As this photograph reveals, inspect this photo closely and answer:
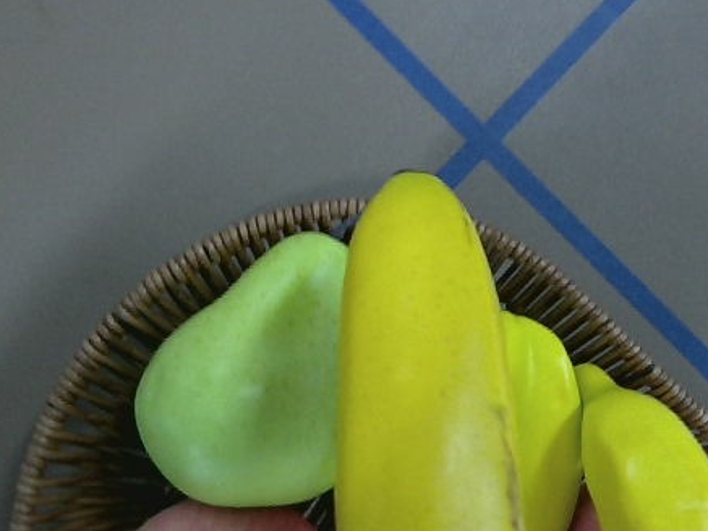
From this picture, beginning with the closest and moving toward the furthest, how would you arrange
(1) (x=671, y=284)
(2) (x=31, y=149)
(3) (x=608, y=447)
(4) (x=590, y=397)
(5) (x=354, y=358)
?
1. (5) (x=354, y=358)
2. (3) (x=608, y=447)
3. (4) (x=590, y=397)
4. (2) (x=31, y=149)
5. (1) (x=671, y=284)

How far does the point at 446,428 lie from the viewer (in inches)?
5.53

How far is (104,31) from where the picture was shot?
300mm

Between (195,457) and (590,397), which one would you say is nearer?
(195,457)

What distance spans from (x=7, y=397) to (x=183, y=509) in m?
0.096

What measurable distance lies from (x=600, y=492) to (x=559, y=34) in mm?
192

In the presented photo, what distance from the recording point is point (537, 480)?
0.784ft

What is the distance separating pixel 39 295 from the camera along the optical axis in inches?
11.57

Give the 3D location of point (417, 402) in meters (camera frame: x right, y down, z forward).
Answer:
(0.012, 0.026, 0.143)

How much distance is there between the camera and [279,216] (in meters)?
0.263

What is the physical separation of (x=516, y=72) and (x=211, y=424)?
19.2 centimetres

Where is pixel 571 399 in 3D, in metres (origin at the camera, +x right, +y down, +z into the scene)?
(0.072, 0.044, 0.247)

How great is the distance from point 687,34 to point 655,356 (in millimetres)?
141

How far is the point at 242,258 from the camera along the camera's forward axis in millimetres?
265

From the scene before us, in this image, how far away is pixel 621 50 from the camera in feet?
1.043

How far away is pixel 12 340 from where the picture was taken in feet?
0.959

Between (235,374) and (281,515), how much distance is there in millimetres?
50

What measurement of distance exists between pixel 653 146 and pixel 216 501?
227 mm

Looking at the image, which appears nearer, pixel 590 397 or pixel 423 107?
pixel 590 397

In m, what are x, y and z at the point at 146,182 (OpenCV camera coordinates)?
(-0.083, -0.033, 0.299)

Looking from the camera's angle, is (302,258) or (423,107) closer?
(302,258)

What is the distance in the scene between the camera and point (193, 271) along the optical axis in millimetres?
261

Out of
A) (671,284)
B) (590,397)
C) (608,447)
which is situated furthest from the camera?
(671,284)
